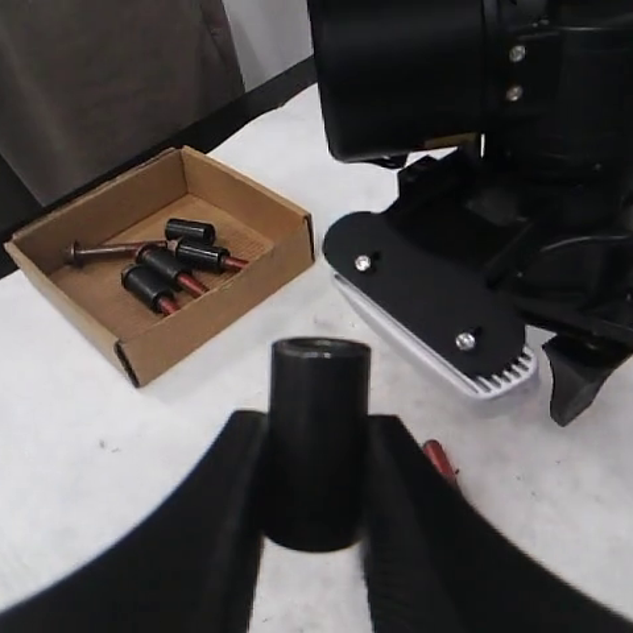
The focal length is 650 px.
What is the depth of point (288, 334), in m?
0.402
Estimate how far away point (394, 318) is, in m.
0.188
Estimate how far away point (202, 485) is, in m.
0.088
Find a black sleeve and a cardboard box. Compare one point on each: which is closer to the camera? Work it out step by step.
Black sleeve: pixel (318, 442), depth: about 11.1 cm
Cardboard box: pixel (215, 303), depth: about 39.4 cm
Comparison: 11.1 < 39.4
Closer to the camera: black sleeve
